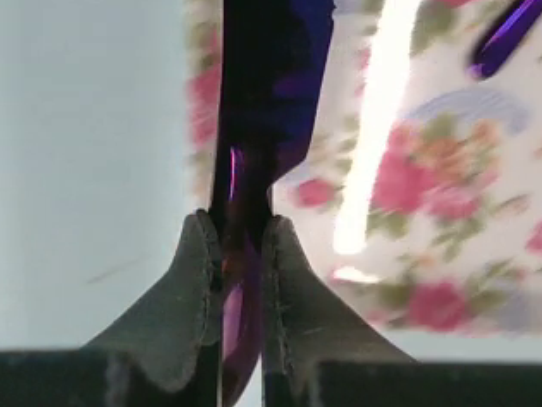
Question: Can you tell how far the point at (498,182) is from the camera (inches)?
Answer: Approximately 9.4 in.

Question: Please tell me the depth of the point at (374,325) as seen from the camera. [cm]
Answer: About 26.0 cm from the camera.

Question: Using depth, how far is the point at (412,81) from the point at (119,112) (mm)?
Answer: About 102 mm.

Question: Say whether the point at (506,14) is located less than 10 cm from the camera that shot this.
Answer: No

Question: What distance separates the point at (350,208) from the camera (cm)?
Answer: Maybe 24.9 cm.

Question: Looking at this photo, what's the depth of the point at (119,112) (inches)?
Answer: Maybe 9.4 in.

